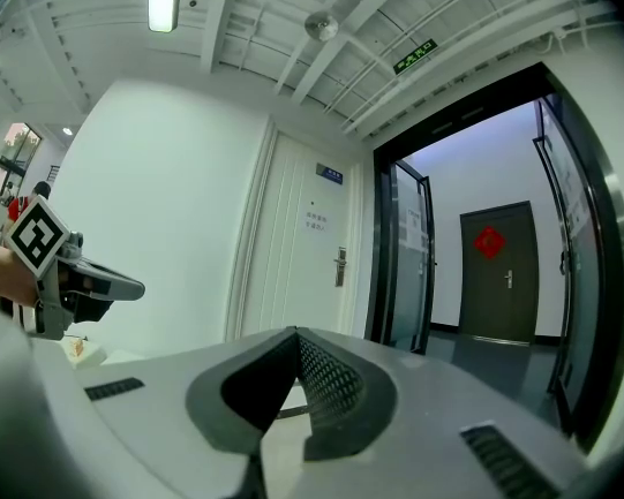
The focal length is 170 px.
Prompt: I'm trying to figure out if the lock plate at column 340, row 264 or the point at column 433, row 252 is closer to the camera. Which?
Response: The lock plate at column 340, row 264

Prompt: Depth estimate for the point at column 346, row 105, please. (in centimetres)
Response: About 157.4 centimetres

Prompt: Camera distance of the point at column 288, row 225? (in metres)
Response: About 1.299 metres

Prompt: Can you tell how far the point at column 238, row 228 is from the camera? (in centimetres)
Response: About 105.6 centimetres

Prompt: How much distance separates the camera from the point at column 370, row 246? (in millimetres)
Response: About 1680 millimetres

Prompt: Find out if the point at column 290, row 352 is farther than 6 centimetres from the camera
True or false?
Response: True

